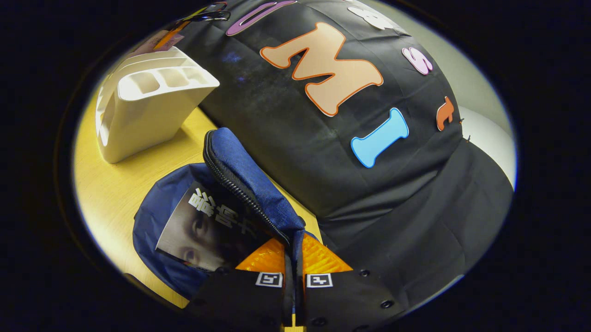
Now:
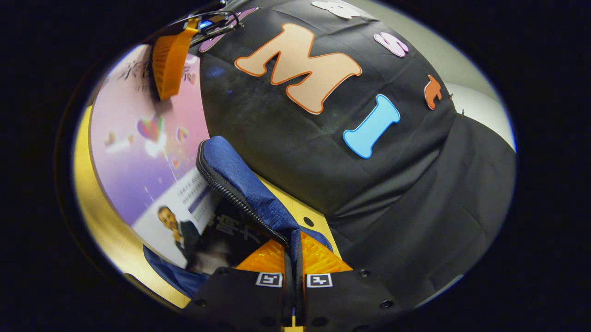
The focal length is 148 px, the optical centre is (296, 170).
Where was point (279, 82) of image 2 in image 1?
[300, 78]
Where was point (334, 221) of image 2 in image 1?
[325, 224]
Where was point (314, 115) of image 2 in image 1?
[327, 117]
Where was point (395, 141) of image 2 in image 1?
[398, 156]
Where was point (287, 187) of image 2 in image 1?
[286, 184]
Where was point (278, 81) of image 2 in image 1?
[300, 77]
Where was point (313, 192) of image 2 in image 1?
[309, 193]
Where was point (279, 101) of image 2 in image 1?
[295, 96]
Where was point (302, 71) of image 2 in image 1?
[325, 71]
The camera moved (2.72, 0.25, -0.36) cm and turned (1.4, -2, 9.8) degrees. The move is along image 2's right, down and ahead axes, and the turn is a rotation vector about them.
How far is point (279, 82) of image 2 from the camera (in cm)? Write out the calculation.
Same point in image 1: (300, 78)
Lens distortion: too large to triangulate
Depth: about 43.0 cm
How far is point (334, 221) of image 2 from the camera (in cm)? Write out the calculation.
Same point in image 1: (325, 224)
Lens distortion: too large to triangulate
Depth: about 73.1 cm
